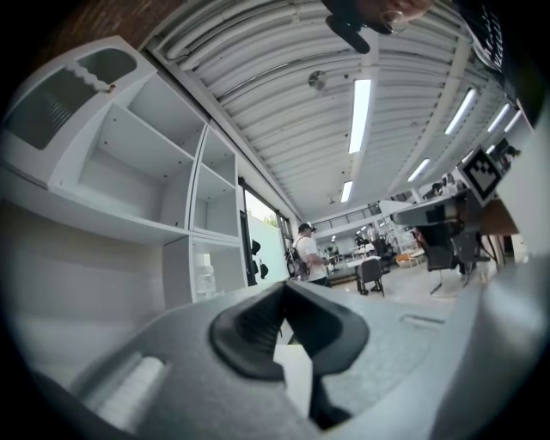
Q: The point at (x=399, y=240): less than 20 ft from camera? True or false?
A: true
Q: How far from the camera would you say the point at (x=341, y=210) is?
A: The camera is 12.7 ft from the point at (x=341, y=210).
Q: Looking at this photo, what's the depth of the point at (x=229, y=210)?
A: Looks like 2.2 ft.
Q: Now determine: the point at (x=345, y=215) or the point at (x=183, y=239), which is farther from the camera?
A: The point at (x=345, y=215) sits farther back.
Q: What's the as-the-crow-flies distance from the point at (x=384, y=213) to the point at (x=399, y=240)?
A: About 3.3 ft apart.
